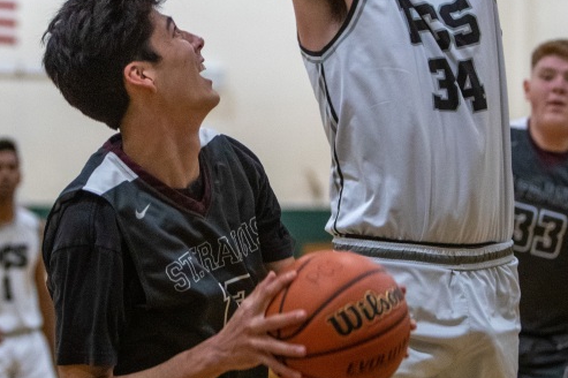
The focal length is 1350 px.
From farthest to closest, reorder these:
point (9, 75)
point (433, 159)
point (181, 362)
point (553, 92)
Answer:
1. point (9, 75)
2. point (553, 92)
3. point (433, 159)
4. point (181, 362)

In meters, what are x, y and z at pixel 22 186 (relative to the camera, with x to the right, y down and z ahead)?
(-4.01, -0.04, 20.64)

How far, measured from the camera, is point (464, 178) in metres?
3.49

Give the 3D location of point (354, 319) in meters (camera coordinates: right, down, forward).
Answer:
(0.14, 0.27, 2.76)

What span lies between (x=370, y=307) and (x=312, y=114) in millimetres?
19308

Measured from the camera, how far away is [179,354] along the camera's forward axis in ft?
9.23

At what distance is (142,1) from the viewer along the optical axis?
3074 millimetres

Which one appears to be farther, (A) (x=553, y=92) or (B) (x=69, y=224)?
(A) (x=553, y=92)

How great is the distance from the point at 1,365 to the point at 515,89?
641 inches

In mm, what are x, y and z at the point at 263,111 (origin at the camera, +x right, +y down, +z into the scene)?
(-335, -1254, 21787)

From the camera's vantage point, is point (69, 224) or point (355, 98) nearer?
point (69, 224)

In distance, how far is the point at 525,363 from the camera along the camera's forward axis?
16.8 feet

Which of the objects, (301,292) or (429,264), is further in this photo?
(429,264)

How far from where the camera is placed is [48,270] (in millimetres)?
2954

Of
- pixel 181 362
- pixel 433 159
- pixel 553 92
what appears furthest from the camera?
pixel 553 92

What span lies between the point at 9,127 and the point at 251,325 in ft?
61.7

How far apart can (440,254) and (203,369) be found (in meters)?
1.04

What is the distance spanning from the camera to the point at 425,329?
3.47m

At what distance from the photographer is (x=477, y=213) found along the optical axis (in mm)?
3516

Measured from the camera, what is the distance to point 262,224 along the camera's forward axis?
131 inches

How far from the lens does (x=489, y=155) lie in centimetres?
354

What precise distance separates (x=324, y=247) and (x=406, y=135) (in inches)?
634

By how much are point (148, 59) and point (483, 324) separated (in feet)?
3.79
